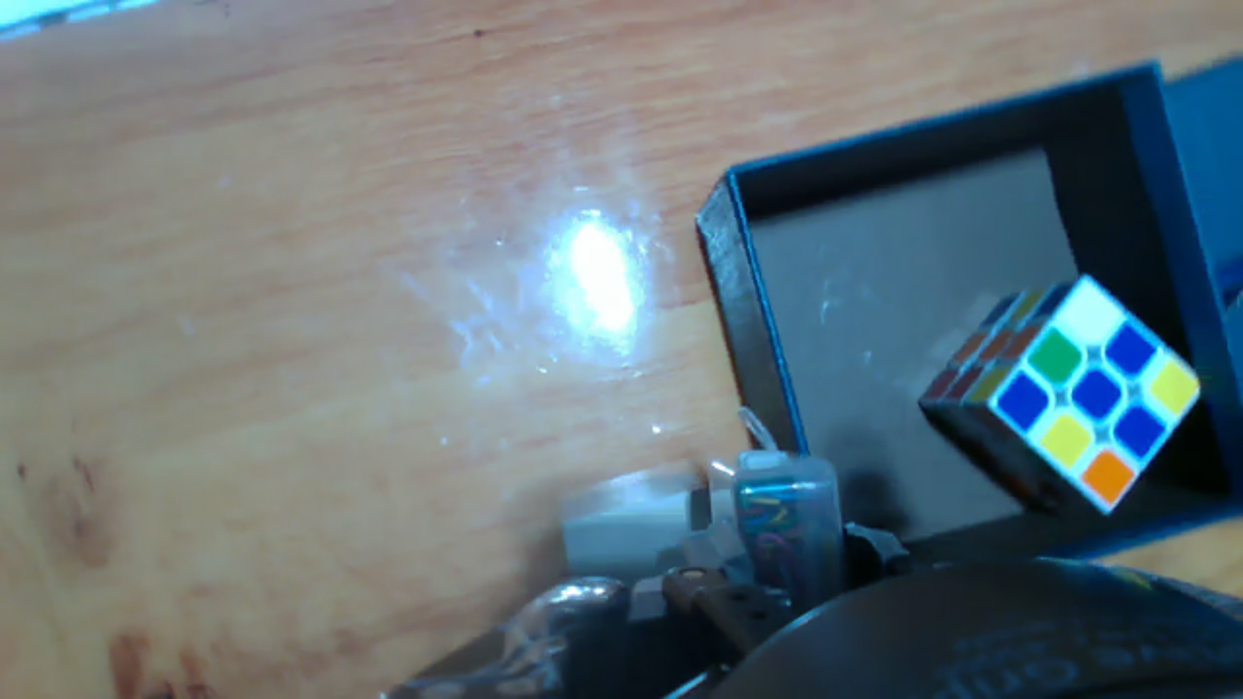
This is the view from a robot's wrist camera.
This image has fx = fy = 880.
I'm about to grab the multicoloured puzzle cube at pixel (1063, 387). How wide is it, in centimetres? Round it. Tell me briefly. 7 cm, roughly.
